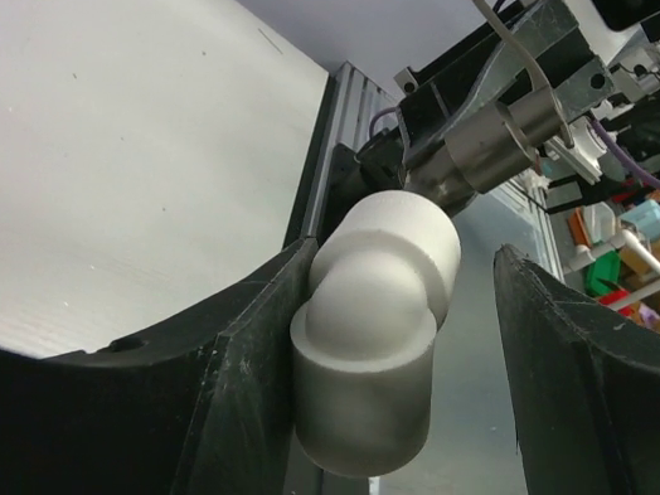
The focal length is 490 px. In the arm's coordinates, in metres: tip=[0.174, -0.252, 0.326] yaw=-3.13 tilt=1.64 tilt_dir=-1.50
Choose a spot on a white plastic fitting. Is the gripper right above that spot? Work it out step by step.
White plastic fitting: at (370, 321)
Spot straight below the gripper: (91, 482)
Offset right in the picture ~ -0.023 m, ignoring height (the point only appears right of the landing spot because of the viewpoint)
Offset up in the picture ~ -0.039 m, ignoring height (the point only appears above the landing spot because of the viewpoint)
Picture right, in the arm's axes = (cos(yaw), sin(yaw)) = (cos(-3.13), sin(-3.13)) = (-1.000, -0.012)
Picture up, in the arm's axes = (-sin(yaw), cos(yaw)) = (0.012, -1.000)
Move = offset right * picture right + offset up * picture up = -0.023 * (-1.000, -0.012) + (-0.039) * (0.012, -1.000) = (0.023, 0.039) m
New position = tip + move = (0.174, -0.252) + (0.023, 0.039) = (0.197, -0.213) m
Distance to move = sqrt(0.023**2 + 0.039**2) = 0.045 m
Lined up (within 0.02 m)? 0.045 >= 0.02, so no
